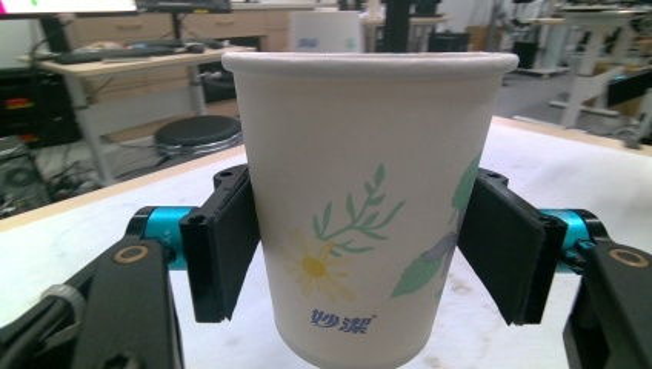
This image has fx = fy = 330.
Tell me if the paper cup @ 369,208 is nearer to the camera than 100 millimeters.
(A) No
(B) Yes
(B) Yes
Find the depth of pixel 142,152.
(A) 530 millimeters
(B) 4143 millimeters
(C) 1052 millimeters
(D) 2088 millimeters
(D) 2088 millimeters
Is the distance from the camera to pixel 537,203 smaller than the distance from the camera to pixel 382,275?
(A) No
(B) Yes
(A) No
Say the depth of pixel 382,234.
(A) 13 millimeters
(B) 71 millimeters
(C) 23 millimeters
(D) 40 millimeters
(B) 71 millimeters
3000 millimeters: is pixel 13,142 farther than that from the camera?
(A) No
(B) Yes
(A) No
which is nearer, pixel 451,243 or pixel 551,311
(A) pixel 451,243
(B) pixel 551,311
(A) pixel 451,243
